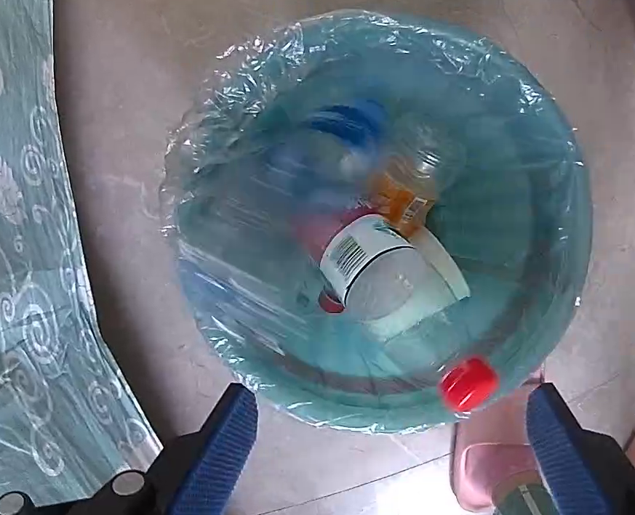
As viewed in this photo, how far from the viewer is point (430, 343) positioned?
330 mm

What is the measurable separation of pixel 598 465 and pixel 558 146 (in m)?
0.219

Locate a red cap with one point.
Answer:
[469,382]

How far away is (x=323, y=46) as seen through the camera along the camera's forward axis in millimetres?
233

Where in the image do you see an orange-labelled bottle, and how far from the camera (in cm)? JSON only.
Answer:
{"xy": [407, 191], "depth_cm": 34.5}

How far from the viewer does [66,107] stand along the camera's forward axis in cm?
48.9

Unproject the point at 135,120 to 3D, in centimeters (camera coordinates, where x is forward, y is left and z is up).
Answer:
(49.3, 22.3, 16.4)

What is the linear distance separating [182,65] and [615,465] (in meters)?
0.551

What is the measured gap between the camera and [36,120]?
0.347m

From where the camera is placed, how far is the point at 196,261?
0.243 meters

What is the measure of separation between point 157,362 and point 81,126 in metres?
0.308

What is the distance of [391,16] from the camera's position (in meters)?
0.222

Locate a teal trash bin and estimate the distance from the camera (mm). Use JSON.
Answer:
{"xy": [542, 237], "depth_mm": 270}

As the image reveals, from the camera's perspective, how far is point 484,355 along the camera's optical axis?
10.95 inches

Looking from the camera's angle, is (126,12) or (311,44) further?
(126,12)

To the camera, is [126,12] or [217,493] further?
[126,12]

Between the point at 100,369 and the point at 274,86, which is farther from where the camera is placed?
the point at 100,369

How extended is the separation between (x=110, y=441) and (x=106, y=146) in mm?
340

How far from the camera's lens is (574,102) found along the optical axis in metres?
0.485

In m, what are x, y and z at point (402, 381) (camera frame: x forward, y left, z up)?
(0.290, -0.056, -0.084)
